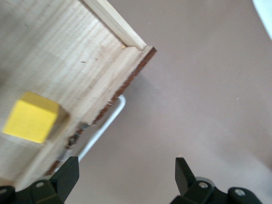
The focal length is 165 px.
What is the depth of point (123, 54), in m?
0.259
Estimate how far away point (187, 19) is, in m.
0.422
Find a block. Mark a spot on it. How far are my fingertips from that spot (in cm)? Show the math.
Where the fingertips would meet: at (127, 166), depth ≈ 16.4 cm
Block: at (29, 117), depth ≈ 20.9 cm
Forward = object depth − fingertip depth = 20.9 − 16.4 = 4.5 cm
Right of the fingertips ≈ -12.7 cm
Down from the fingertips ≈ -4.4 cm
Straight-line distance = √(forward² + right² + down²) = √(4.5² + (-12.7)² + (-4.4)²) = 14.2 cm
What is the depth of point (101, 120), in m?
0.272
